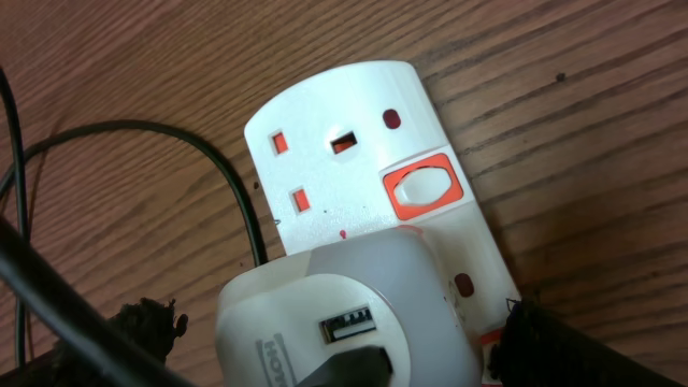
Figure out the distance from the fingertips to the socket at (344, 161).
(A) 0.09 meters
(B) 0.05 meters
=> (B) 0.05 meters
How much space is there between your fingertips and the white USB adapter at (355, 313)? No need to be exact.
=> 0.02 meters
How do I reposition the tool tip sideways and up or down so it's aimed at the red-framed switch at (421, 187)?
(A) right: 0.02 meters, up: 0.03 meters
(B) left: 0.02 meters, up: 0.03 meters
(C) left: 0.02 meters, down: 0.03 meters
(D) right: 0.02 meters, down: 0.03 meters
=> (A) right: 0.02 meters, up: 0.03 meters
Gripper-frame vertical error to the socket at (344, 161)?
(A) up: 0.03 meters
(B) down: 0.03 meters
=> (A) up: 0.03 meters
